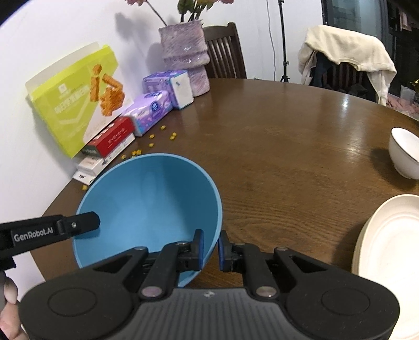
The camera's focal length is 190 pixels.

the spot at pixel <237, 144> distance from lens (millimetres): 348
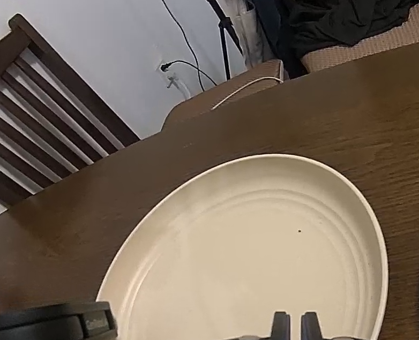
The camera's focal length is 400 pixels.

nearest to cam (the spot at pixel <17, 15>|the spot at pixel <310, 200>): spot at pixel <310, 200>
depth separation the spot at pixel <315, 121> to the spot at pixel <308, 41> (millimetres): 606
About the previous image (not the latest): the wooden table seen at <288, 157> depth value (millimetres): 303
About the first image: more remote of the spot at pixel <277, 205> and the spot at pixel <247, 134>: spot at pixel <247, 134>
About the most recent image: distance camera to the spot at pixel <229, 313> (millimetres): 223
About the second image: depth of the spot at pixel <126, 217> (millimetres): 365
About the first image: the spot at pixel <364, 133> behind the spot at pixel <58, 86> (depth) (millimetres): 84
